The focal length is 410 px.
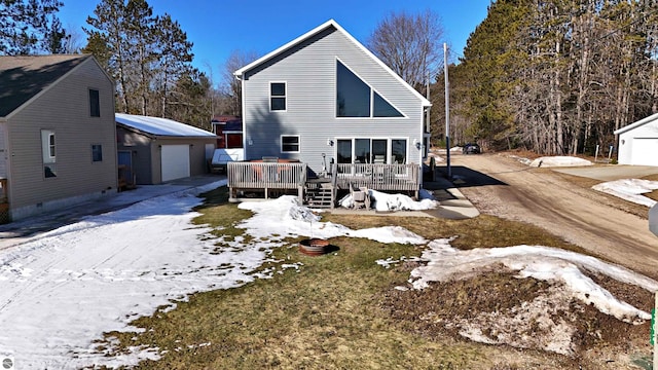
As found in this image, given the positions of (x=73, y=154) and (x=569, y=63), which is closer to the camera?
(x=73, y=154)

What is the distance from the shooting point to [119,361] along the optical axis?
5.04 meters

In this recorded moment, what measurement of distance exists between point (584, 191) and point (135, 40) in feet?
121

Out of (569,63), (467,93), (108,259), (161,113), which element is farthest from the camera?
(467,93)

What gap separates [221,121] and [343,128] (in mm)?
23551

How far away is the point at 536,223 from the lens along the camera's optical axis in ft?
43.6

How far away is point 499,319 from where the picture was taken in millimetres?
5941

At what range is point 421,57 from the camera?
140ft

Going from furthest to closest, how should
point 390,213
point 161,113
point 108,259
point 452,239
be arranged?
point 161,113
point 390,213
point 452,239
point 108,259

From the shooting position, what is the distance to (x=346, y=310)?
21.7 feet

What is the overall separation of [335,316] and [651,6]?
35148 millimetres

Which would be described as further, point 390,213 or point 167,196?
point 167,196

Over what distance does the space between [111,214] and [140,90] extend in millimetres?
27435

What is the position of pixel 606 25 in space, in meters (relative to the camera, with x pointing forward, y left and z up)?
(30.52, -20.83, 12.02)

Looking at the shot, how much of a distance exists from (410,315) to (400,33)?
40.6 meters

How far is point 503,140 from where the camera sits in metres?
48.8

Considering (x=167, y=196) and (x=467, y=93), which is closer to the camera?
(x=167, y=196)

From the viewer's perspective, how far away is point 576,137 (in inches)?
1367

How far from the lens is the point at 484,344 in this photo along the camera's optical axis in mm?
5355

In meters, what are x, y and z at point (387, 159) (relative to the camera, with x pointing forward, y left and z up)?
(17.70, -2.53, 1.10)

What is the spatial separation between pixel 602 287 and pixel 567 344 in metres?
1.93

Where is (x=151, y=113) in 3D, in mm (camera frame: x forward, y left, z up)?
(41500, 18129, 7304)

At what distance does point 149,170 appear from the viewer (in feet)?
72.7
